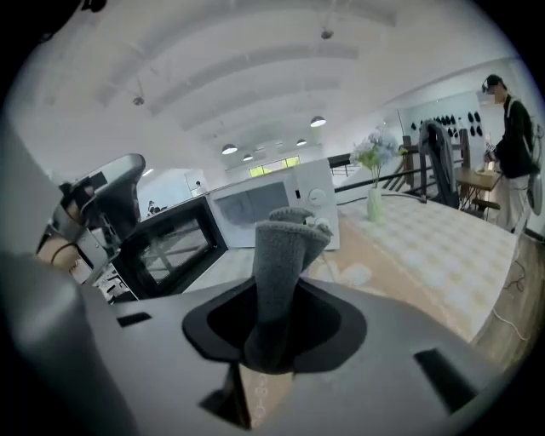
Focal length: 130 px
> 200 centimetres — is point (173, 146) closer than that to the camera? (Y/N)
N.
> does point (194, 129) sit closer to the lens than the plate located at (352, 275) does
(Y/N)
N.
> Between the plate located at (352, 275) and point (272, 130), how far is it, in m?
About 6.791 metres.
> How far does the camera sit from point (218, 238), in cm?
About 46.6 centimetres.
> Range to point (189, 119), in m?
About 3.196 metres.
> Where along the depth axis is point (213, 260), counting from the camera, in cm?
About 42.9 centimetres.
